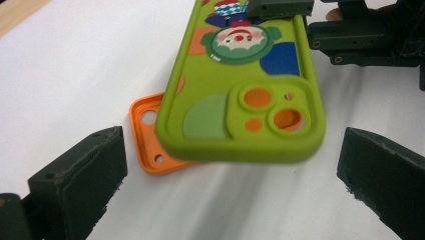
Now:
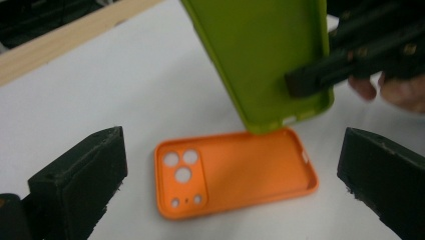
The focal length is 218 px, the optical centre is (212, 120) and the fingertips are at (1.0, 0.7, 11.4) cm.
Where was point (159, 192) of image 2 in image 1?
[140, 151]
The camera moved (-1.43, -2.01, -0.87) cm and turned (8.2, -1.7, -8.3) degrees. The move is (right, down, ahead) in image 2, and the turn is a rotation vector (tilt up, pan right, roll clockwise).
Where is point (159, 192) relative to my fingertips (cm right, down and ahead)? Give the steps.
Match in image 1: (140, 151)
Lens distortion: small
Corrected for the turn = (140, 151) rotated by (-8.2, 1.7, 8.3) degrees = (139, 173)
Shift in x = 139 - 159 = -20 px
Pixels from centre = 139 - 212 = -73 px
Depth = (focal length * move right - pixels from centre * move ahead) / shift = (218 * (-1.43) - (-73) * (-0.87)) / (-20) = (-311.74 - 63.51) / (-20) = -375.25 / (-20) = 18.8 cm
Right of the camera = (x - centre x) * depth / focal length = (159 - 212) * 18.8 / 218 = -4.6 cm
Down from the camera = (y - centre y) * depth / focal length = (192 - 120) * 18.8 / 218 = 6.2 cm
Offset = (right, down, depth) - fingertips = (-4.6, 6.2, 18.8) - (1.0, 0.7, 11.4) = (-5.6, 5.5, 7.4) cm
Would the fingertips close on that exact spot? no
